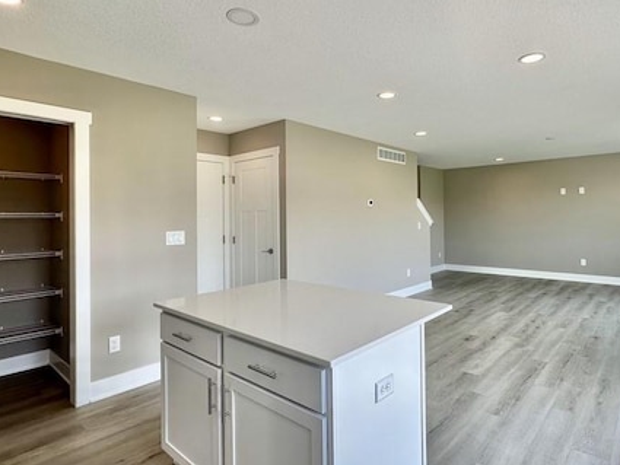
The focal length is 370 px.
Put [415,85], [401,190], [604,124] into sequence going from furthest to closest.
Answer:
[401,190]
[604,124]
[415,85]

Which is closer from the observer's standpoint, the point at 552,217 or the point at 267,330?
the point at 267,330

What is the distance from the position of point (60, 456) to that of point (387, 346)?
81.6 inches

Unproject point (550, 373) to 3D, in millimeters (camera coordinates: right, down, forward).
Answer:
(2046, 1184, 3103)

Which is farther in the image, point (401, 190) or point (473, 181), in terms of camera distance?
point (473, 181)

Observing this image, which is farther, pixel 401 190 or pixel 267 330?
pixel 401 190

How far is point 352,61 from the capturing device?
8.52 feet

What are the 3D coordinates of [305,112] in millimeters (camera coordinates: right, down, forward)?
(-28, -1298, 3961)

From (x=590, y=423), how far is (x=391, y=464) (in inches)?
69.3

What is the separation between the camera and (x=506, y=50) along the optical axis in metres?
2.34

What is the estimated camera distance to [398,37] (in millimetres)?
2203

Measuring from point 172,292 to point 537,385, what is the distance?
3.11m

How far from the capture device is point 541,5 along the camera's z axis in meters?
1.80

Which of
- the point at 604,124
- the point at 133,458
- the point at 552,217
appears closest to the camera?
the point at 133,458

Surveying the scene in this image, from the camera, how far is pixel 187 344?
73.0 inches

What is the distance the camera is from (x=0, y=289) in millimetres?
3523

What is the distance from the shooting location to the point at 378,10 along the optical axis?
191cm

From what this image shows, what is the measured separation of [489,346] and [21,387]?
4.18 m

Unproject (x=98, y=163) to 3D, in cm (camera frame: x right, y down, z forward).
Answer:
(-158, -53, 293)

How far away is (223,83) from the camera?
122 inches

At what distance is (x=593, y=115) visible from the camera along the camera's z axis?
3911 millimetres

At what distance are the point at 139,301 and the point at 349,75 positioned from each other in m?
2.49

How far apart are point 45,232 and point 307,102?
2776 millimetres
